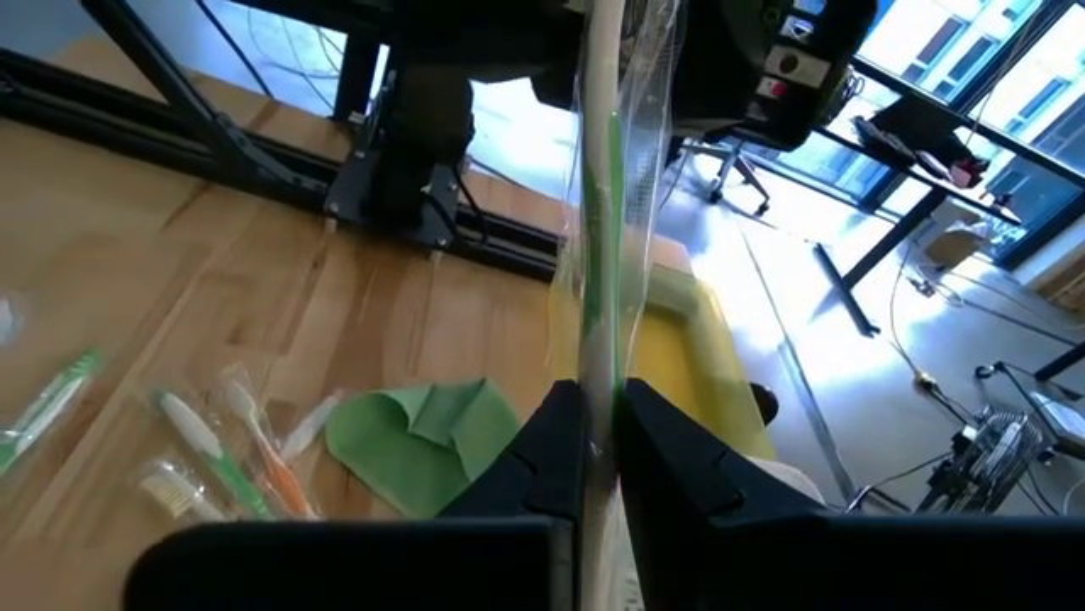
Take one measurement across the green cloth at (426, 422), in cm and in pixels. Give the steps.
Actual size ~ 11.2 cm
Opposite edges: (367, 482), (466, 383)
Apparent size = sqrt((466 - 367)**2 + (482 - 383)**2) = 140 px
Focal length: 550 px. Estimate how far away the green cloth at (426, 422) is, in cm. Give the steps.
Distance from the camera = focal length * actual size / apparent size = 550 * 11.2 / 140 = 44.0 cm
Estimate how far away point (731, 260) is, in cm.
278.1
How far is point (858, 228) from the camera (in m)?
3.84
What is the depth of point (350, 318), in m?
0.47
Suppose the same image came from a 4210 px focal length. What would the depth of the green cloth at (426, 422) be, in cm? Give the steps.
Distance from the camera = focal length * actual size / apparent size = 4210 * 11.2 / 140 = 336.8 cm
